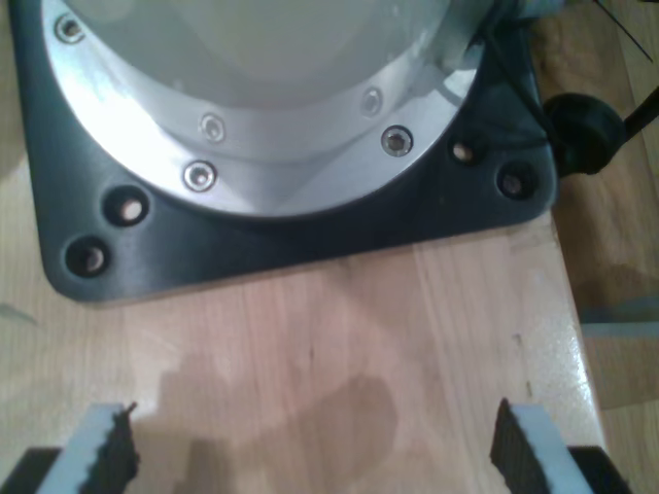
Operator: Could you estimate how far the black base plate located at <308, 241> is from the camera, in mm?
Robot: 163
Operator: Please tell me the depth of pixel <275, 361> as seen from the camera. Measure in mm.
Robot: 177
Operator: Check whether the distance from the camera to pixel <161, 106> is below 80 mm. Write 1 for yes and 0 for no.
Robot: 0
Operator: Roughly how much farther back than pixel <130, 455> is pixel <527, 253>, in mm?
Robot: 58
Operator: what is distance of pixel <315, 389> to the camera
Measure in mm.
Robot: 177
Operator: Not the pixel distance, the real one: how far is pixel <527, 253> from the black base plate located at <308, 241>, in mm?
Robot: 66
Operator: Give me the depth of pixel <456, 112>. Measure in mm.
Robot: 166
Operator: How far back from the lens is pixel <85, 281>, in mm?
Robot: 172
